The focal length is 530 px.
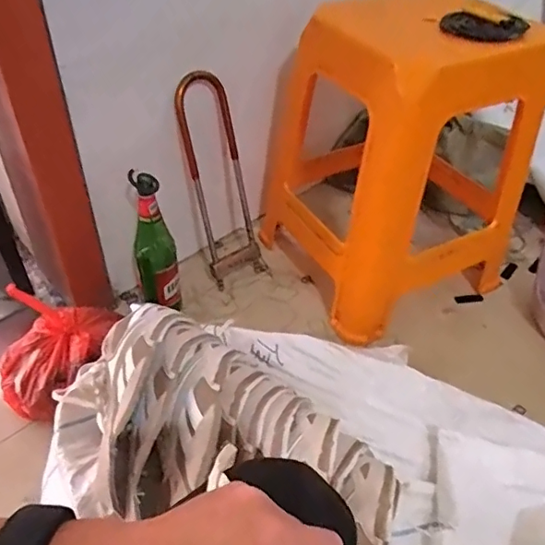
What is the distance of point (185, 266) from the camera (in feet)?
3.443

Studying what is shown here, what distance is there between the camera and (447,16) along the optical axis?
32.34 inches

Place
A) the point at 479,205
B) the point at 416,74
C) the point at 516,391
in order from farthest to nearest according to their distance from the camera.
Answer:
the point at 479,205, the point at 516,391, the point at 416,74

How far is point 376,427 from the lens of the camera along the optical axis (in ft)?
2.418

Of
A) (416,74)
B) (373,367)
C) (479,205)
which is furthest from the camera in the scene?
(479,205)

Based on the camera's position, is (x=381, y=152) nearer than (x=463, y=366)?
Yes

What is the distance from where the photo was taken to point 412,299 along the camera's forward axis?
0.999 metres

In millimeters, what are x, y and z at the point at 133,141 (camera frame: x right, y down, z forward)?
(-238, -223, 908)

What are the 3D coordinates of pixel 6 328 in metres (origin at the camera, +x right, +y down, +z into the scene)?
(-0.462, 0.098, 0.897)

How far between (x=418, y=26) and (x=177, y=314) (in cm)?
53.8

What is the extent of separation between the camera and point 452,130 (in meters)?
1.140

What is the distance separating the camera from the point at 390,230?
0.817 metres

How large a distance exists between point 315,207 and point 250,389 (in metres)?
0.798

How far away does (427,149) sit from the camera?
756 millimetres

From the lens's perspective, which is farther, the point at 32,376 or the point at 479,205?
the point at 479,205

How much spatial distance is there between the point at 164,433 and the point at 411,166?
49.1 centimetres

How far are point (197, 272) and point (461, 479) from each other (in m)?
0.593

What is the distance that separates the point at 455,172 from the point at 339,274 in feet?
1.431

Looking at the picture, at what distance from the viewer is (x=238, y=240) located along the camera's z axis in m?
1.130

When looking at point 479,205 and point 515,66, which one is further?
point 479,205

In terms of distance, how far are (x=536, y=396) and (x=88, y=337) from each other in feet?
2.354

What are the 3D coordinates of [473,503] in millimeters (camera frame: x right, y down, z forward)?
(250, 288, 666)

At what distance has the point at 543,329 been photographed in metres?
0.985
